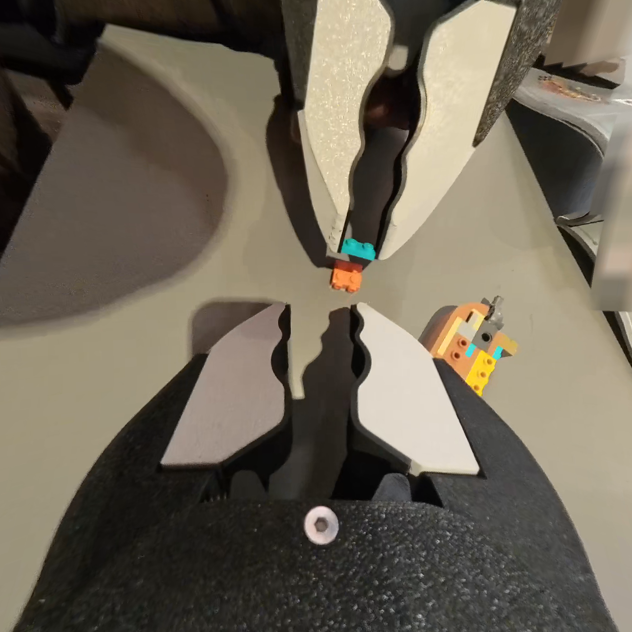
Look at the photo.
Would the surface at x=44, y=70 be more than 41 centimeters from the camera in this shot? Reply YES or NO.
NO

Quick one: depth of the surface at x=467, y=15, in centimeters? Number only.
10.0

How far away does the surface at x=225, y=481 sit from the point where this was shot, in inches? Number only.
2.5

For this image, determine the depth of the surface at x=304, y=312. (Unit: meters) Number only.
0.159

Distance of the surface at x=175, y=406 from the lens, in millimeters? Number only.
76

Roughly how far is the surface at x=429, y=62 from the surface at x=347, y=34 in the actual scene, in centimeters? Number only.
3.0

